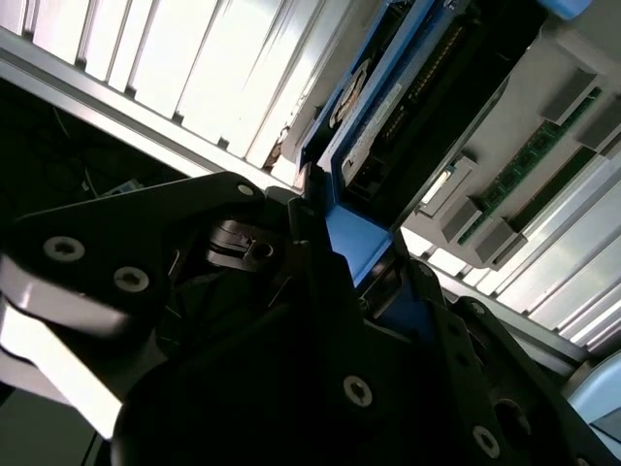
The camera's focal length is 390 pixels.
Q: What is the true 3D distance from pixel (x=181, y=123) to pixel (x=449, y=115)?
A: They're about 236 millimeters apart.
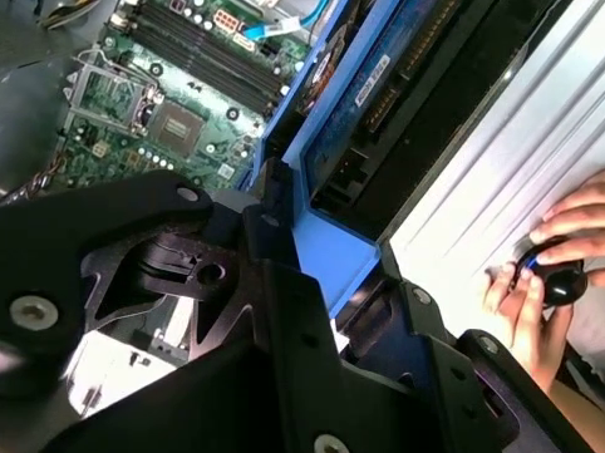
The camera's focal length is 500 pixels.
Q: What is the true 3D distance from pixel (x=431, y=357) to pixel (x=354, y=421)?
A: They're about 34 millimeters apart.
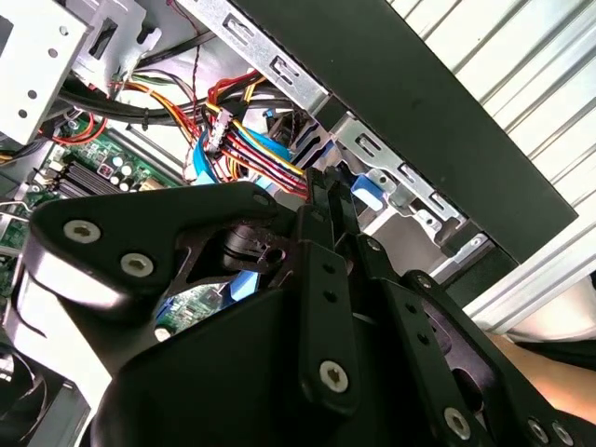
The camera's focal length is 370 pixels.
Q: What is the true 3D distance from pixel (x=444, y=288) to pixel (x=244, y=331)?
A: They're about 150 millimeters apart.
